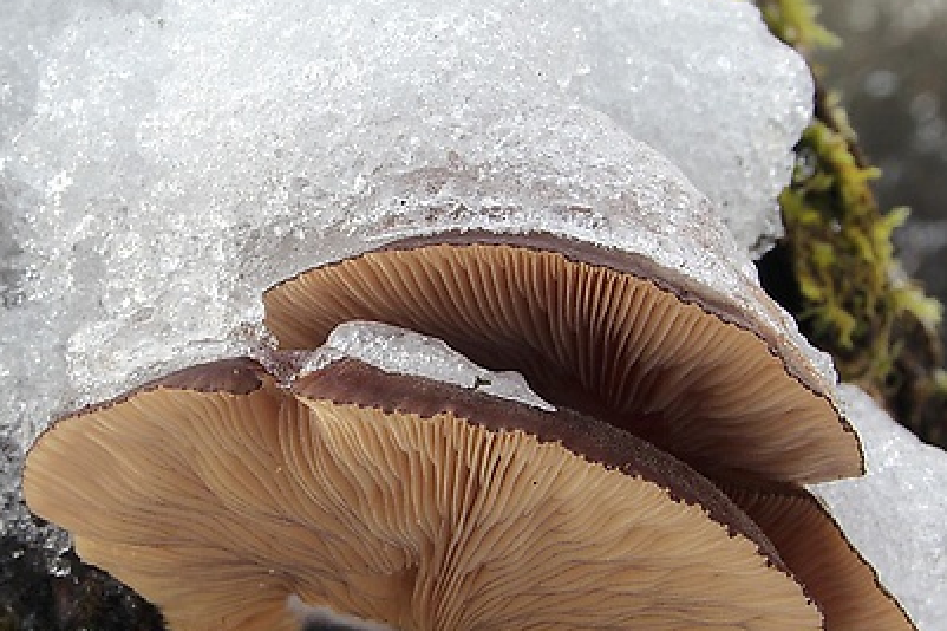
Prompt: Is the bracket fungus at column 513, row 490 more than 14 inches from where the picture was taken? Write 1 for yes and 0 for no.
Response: 0

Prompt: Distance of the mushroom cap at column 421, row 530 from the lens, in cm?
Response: 18.8 centimeters

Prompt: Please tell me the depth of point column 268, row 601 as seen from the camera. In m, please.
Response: 0.207 meters

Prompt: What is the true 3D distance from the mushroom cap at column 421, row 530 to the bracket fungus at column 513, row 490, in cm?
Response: 1.4 centimeters

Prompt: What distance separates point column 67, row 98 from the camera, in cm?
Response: 21.7 centimeters

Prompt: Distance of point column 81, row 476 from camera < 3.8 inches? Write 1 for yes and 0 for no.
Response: 0

